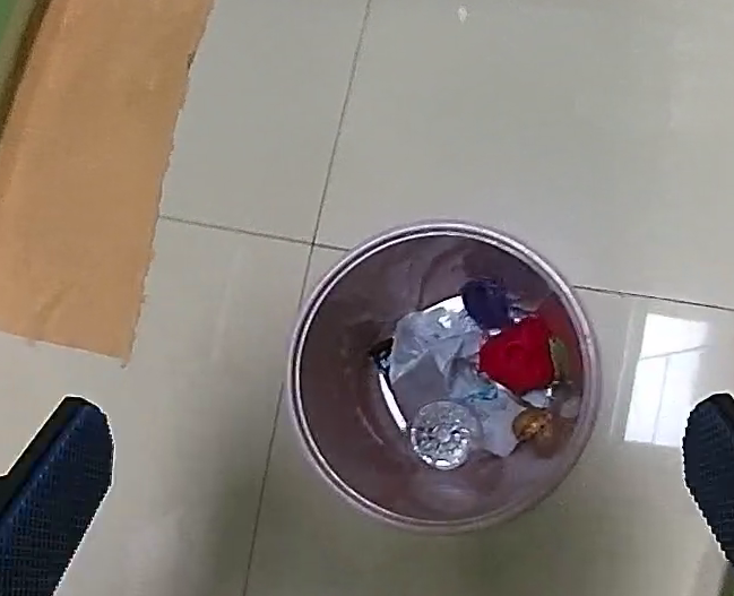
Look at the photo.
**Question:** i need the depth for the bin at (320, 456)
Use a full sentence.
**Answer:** The distance between the lens and the bin at (320, 456) is 0.48 m.

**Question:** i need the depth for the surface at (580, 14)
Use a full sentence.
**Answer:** The distance between the lens and the surface at (580, 14) is 0.66 m.

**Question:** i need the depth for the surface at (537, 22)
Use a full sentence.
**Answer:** The distance between the lens and the surface at (537, 22) is 0.67 m.

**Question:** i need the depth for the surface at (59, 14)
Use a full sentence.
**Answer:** The distance between the lens and the surface at (59, 14) is 0.82 m.

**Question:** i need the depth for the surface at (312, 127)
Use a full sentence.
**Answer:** The distance between the lens and the surface at (312, 127) is 0.71 m.

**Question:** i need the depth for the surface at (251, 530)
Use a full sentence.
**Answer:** The distance between the lens and the surface at (251, 530) is 0.67 m.

